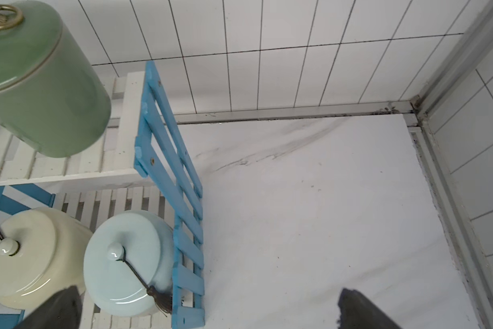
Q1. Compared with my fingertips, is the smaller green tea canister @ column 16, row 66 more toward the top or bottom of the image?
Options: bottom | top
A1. top

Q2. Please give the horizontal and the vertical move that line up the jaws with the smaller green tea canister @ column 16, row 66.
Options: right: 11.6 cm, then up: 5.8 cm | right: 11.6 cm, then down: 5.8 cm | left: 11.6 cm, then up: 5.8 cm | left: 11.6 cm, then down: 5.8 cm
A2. left: 11.6 cm, then up: 5.8 cm

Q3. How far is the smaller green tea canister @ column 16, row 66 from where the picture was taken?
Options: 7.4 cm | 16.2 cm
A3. 16.2 cm

